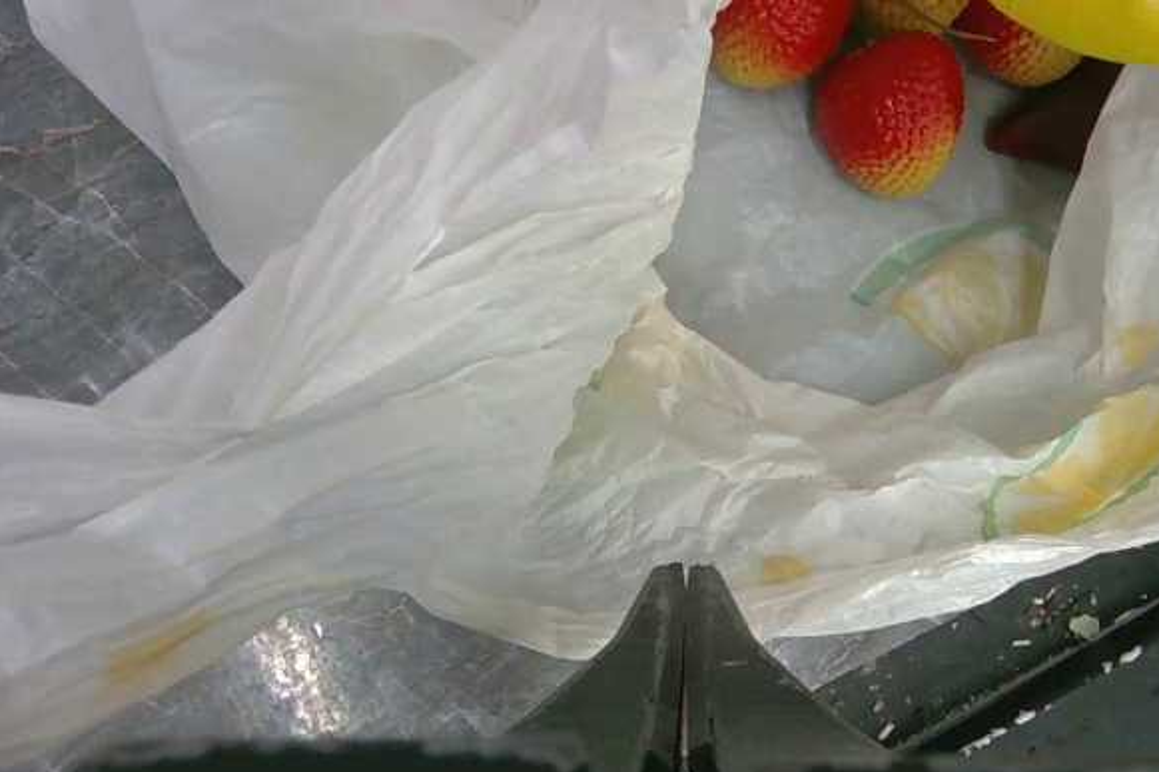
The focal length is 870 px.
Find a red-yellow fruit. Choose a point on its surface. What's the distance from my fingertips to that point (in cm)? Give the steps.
Where the fingertips would meet: pixel (686, 589), depth ≈ 14.9 cm
Red-yellow fruit: pixel (892, 90), depth ≈ 20.6 cm
Ahead = object depth - fingertip depth = 20.6 - 14.9 = 5.7 cm
Right of the fingertips ≈ 4.9 cm
Down from the fingertips ≈ -11.2 cm
Total distance = sqrt(ahead^2 + right^2 + down^2) = sqrt(5.7^2 + 4.9^2 + (-11.2)^2) = 13.5 cm
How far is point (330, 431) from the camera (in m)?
0.136
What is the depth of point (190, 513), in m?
0.137
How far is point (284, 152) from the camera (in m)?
0.176
